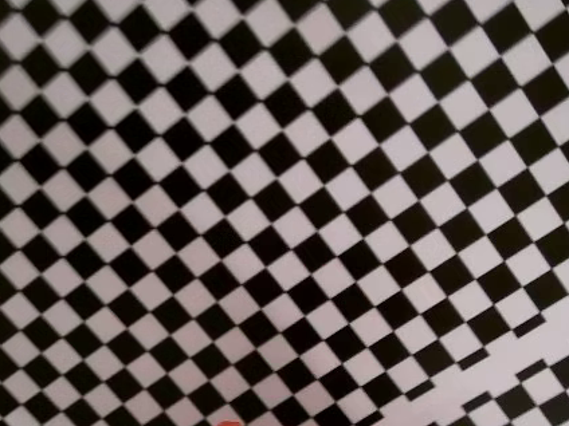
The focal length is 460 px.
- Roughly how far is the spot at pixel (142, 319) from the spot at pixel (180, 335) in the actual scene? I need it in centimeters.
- Roughly 0.9 centimeters in a straight line.
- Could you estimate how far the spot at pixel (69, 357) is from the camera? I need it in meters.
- About 0.112 meters from the camera.
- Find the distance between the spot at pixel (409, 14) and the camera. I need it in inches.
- Depth: 3.5 inches.
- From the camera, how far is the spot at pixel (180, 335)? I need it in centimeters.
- I'd estimate 10.9 centimeters.
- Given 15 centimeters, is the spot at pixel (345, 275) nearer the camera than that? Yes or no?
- Yes
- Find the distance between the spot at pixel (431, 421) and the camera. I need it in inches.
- Estimated at 4.4 inches.
